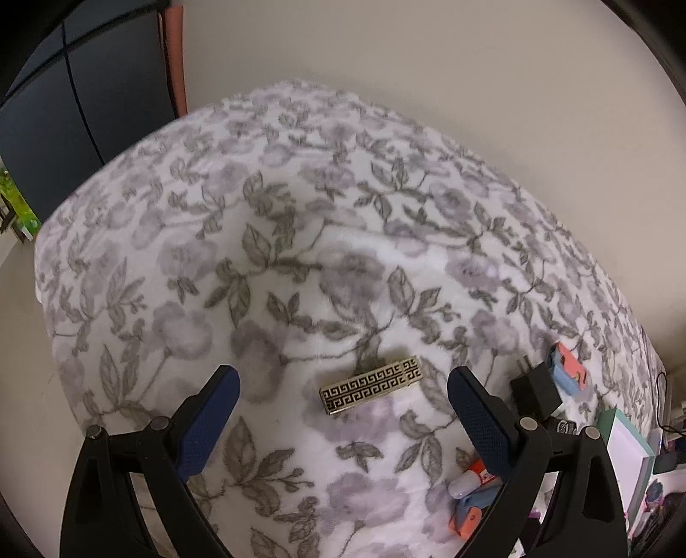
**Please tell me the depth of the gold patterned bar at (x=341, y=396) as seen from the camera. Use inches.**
7.1 in

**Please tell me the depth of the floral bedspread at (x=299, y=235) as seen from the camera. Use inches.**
10.1 in

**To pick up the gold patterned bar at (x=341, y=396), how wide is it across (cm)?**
2.0 cm

